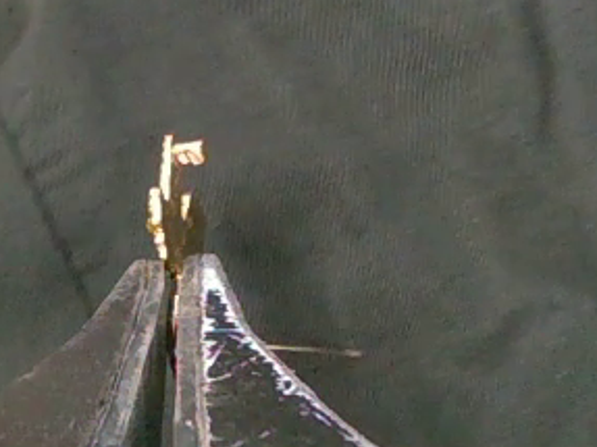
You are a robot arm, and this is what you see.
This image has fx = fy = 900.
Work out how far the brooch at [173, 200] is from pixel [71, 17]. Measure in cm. 7.2 centimeters
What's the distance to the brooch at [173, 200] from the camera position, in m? 0.144 meters
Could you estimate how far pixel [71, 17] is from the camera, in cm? 19.4 centimeters
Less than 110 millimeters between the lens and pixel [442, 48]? no
